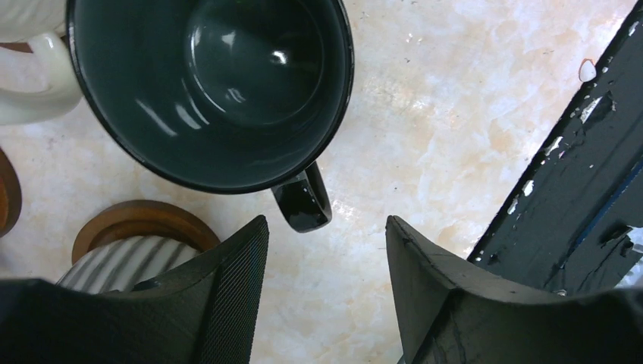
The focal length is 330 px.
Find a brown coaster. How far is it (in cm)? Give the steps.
Location: (140, 220)
Opposite edges: (77, 234), (204, 222)
Size in the image = √((204 - 77)² + (234 - 222)²) = 128 px
True size ≈ 8.5 cm
Distance = focal length × true size / size in the image = 330 × 8.5 / 128 = 21.9 cm
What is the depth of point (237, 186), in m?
0.11
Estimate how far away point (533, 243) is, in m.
0.24
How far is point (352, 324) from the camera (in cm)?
27.3
